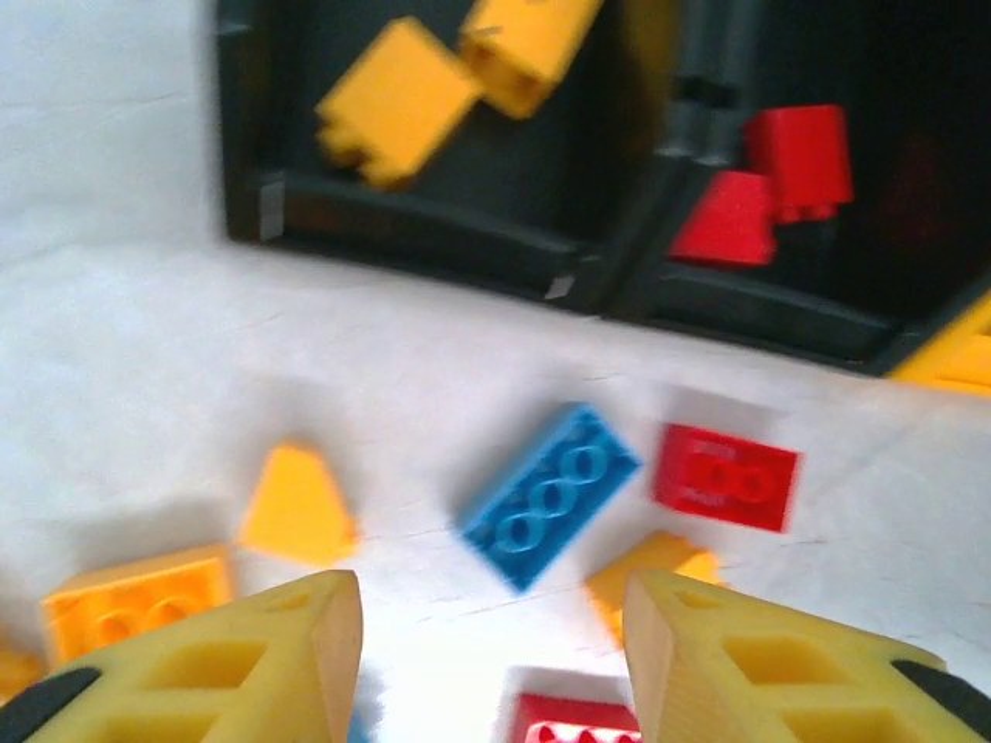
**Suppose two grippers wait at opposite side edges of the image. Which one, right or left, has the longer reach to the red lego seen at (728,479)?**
left

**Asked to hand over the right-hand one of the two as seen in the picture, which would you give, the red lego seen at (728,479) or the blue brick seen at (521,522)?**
the red lego

